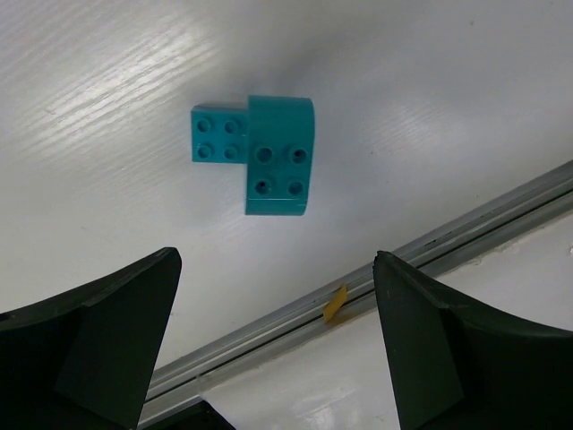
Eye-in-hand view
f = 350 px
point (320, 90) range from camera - 22.9 centimetres.
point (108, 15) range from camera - 19.5 centimetres.
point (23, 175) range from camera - 22.6 centimetres.
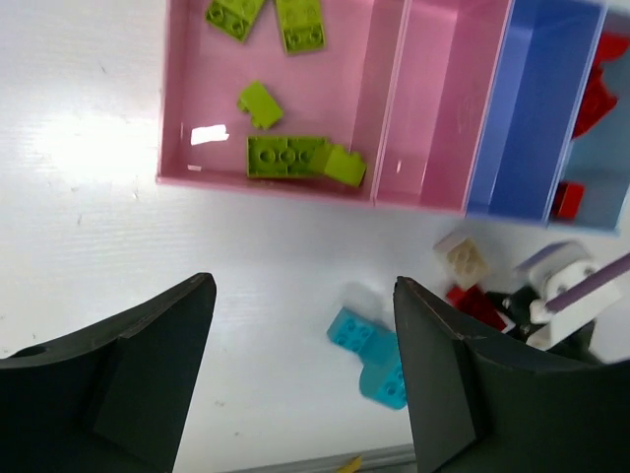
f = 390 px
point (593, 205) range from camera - 34.7 centimetres.
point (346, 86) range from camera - 32.0 centimetres.
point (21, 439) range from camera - 5.9 centimetres.
